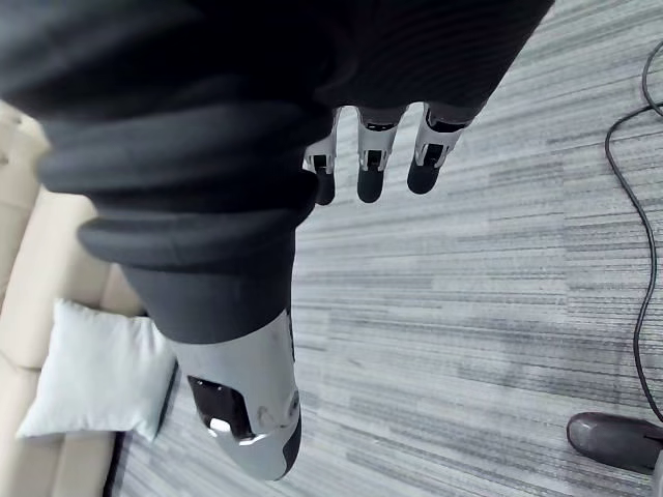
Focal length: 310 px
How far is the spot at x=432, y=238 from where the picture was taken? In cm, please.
68.8 centimetres
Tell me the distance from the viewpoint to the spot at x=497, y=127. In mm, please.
664 millimetres
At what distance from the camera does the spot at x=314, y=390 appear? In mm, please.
753 millimetres
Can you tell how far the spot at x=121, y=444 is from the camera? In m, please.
1.144 metres
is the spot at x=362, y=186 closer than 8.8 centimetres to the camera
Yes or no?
no
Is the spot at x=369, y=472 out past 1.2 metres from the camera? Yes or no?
no
